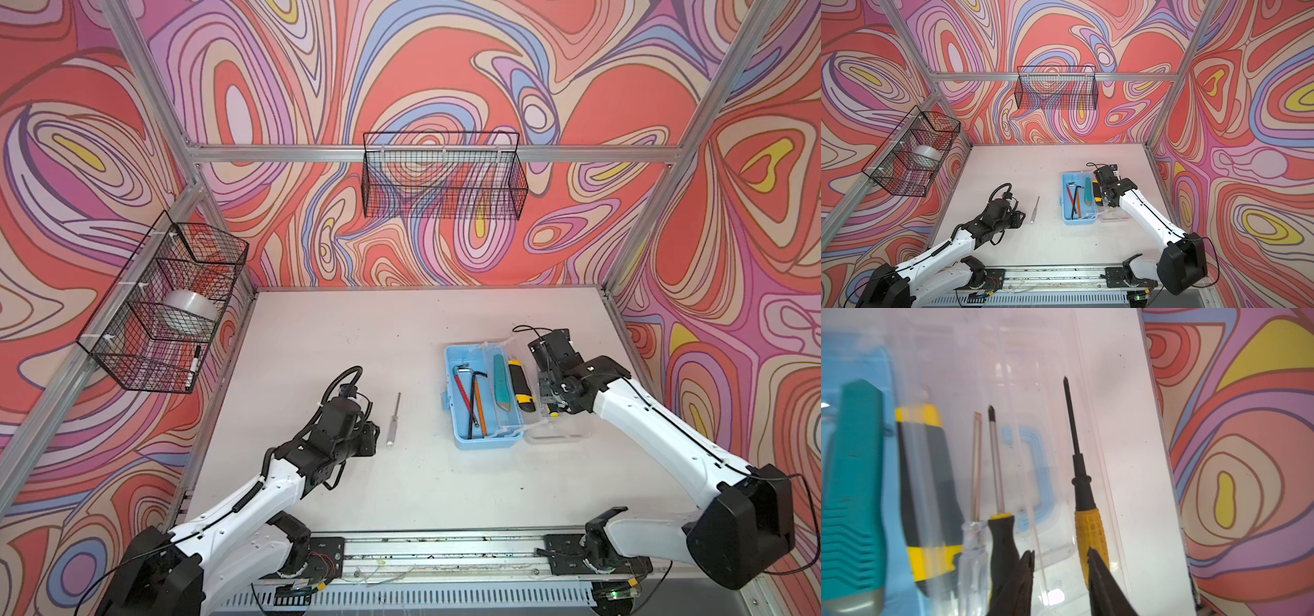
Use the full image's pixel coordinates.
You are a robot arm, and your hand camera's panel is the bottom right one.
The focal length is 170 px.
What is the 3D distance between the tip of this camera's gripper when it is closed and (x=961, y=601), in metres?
0.069

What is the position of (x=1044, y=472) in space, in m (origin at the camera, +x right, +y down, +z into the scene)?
(-0.019, 0.015, 0.253)

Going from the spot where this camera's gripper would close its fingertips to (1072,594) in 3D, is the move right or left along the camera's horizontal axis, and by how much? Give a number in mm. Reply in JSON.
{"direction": "right", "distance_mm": 23}

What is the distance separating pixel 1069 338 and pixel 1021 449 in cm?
19.9

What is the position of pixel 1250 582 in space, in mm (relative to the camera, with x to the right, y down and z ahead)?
(319, 187, 283)

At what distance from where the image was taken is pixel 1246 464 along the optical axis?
0.270 meters

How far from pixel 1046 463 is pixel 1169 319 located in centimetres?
38.9

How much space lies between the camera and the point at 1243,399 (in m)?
0.264

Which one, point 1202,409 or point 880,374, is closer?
point 880,374

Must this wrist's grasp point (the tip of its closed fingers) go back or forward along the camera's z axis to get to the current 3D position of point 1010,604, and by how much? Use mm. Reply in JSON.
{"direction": "back", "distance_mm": 34}

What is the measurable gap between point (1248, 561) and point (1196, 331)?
382 mm

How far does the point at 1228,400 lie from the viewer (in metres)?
0.282

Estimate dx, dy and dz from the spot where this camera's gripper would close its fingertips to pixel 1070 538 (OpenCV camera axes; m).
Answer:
(0.020, 0.056, 0.160)

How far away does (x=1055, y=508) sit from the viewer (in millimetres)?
252

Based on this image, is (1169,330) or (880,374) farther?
(1169,330)

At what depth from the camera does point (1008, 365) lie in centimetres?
25.5

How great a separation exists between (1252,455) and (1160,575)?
0.228 m

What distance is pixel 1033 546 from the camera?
0.778 feet

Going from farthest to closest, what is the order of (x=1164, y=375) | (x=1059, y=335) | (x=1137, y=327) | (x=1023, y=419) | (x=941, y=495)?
(x=1164, y=375) > (x=1137, y=327) > (x=1059, y=335) > (x=1023, y=419) > (x=941, y=495)

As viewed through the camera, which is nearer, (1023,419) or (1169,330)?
(1023,419)

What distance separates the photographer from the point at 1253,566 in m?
0.277

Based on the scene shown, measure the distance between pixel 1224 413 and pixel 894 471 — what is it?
0.445 metres

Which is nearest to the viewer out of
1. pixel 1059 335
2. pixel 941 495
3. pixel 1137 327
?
pixel 941 495

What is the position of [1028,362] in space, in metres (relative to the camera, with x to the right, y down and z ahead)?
(-0.045, -0.142, 0.264)

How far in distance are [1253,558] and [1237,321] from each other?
0.347m

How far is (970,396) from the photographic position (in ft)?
0.767

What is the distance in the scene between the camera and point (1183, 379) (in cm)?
34.3
